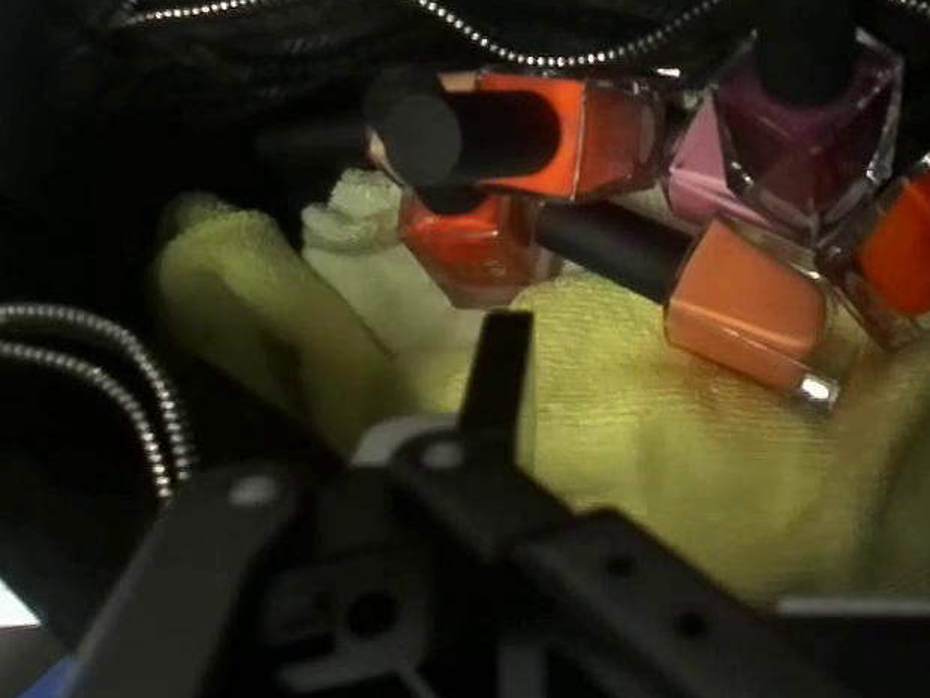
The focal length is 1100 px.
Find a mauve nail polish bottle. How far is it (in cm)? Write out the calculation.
Position in the image: (809, 83)
Edges: (727, 65), (900, 80)
Span in pixels = √((900 − 727)² + (80 − 65)²) = 174 px
Real span ≈ 3.2 cm
Depth = focal length × real span ÷ span in pixels = 1100 × 3.2 ÷ 174 = 20.2 cm
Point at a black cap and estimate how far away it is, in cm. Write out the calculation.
Position in the image: (602, 237)
Edges: (541, 210), (678, 271)
Span in pixels = √((678 − 541)² + (271 − 210)²) = 150 px
Real span ≈ 3.4 cm
Depth = focal length × real span ÷ span in pixels = 1100 × 3.4 ÷ 150 = 24.9 cm
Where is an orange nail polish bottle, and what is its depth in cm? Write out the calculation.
Position in the image: (469, 237)
Edges: (409, 248), (541, 248)
Span in pixels = 541 − 409 = 132 px
Real span ≈ 3.0 cm
Depth = focal length × real span ÷ span in pixels = 1100 × 3.0 ÷ 132 = 25.0 cm
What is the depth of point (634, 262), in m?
0.25
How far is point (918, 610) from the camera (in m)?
0.10
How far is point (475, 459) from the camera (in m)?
0.12
